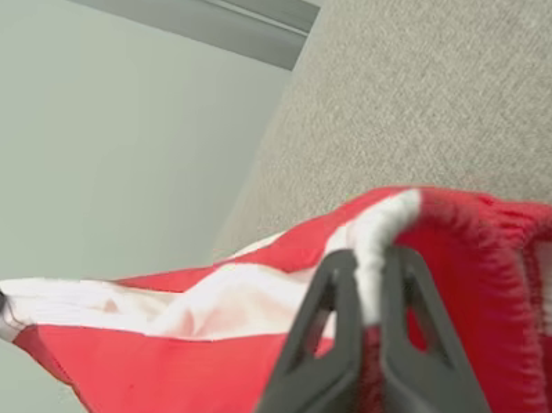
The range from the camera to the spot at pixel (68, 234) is 778 mm.
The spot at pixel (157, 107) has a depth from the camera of 702 mm.
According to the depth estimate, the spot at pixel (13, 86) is 668 mm from the camera.
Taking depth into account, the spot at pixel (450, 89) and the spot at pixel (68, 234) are 642 mm apart.
